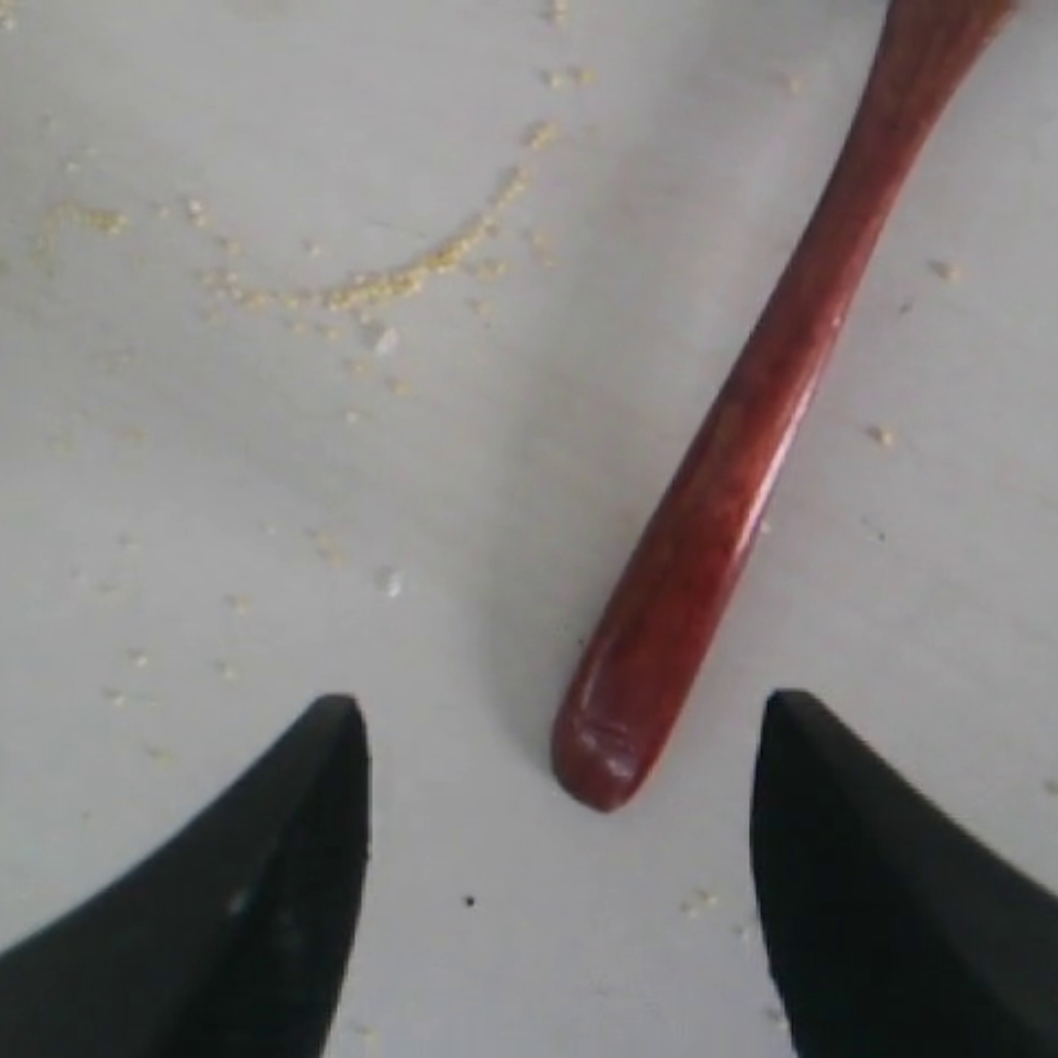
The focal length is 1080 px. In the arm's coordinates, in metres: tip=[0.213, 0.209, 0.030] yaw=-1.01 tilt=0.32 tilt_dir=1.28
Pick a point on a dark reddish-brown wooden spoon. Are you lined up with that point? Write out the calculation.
Dark reddish-brown wooden spoon: at (622, 706)
Where the gripper would land: (607, 685)
Offset right in the image: about 0.002 m
Offset up in the image: about -0.002 m
Image right, in the arm's axes = (cos(yaw), sin(yaw)) = (cos(-1.01), sin(-1.01)) = (0.532, -0.847)
Image up, in the arm's axes = (-sin(yaw), cos(yaw)) = (0.847, 0.532)
Move = offset right * image right + offset up * image up = 0.002 * (0.532, -0.847) + (-0.002) * (0.847, 0.532) = (-0.001, -0.003) m
Target = tip + move = (0.213, 0.209) + (-0.001, -0.003) = (0.212, 0.206) m
Length of the move = sqrt((-0.001)^2 + (-0.003)^2) = 0.003 m
Lined up (within 0.02 m)? 0.003 < 0.02, so yes
